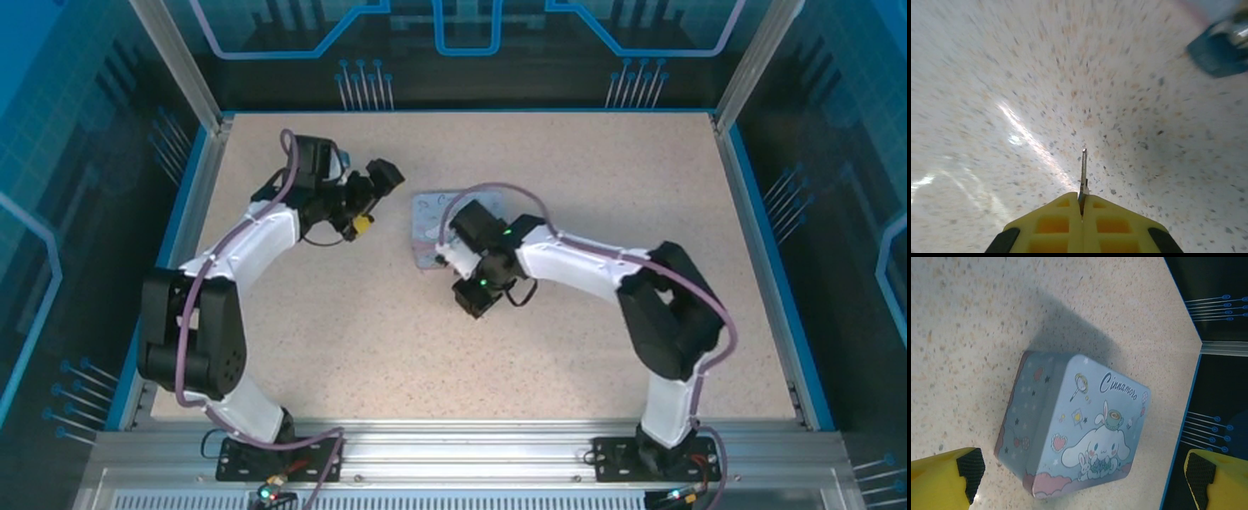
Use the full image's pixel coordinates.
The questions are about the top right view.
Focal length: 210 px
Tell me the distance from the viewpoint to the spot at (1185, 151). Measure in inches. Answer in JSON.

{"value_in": 4.7}

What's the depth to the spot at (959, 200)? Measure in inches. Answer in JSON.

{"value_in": 6.5}

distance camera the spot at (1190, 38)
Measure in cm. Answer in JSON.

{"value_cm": 11.0}

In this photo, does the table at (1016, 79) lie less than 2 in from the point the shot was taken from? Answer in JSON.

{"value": false}

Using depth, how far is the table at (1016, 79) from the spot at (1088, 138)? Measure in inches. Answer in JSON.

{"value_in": 2.4}

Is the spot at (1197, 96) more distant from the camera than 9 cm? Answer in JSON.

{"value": true}

